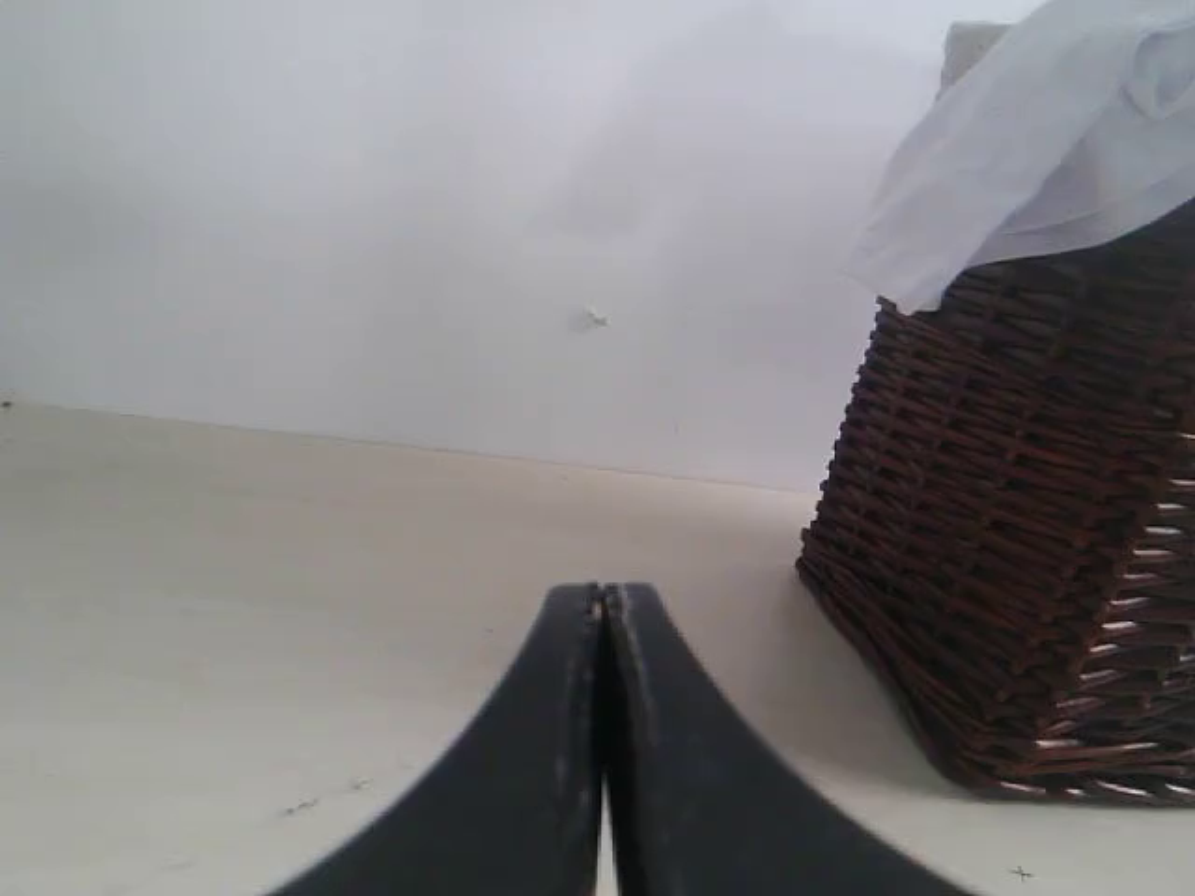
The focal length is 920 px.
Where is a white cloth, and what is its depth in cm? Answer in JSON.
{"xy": [1059, 148], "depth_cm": 37.0}
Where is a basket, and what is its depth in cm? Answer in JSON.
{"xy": [998, 551], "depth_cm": 46.3}
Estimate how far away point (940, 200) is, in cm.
39.6
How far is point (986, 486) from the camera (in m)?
0.46
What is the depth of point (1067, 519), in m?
0.43
